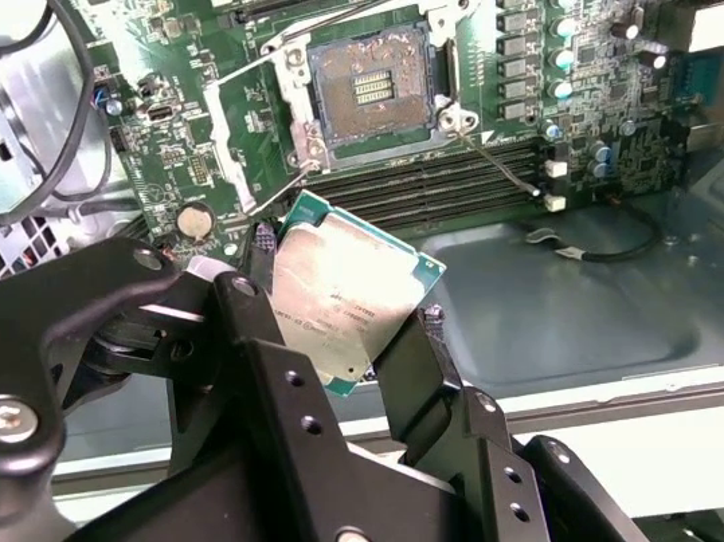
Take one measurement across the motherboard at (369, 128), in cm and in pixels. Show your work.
Physical size ≈ 29.5 cm
Opposite edges: (110, 128), (685, 128)
Apparent size = 685 - 110 = 575 px
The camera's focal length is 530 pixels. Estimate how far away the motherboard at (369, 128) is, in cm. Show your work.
Distance from the camera = focal length * physical size / apparent size = 530 * 29.5 / 575 = 27.2 cm
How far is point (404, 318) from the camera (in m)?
0.153
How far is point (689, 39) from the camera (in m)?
0.231
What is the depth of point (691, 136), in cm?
25.7
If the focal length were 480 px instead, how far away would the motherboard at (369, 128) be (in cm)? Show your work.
Distance from the camera = focal length * physical size / apparent size = 480 * 29.5 / 575 = 24.6 cm
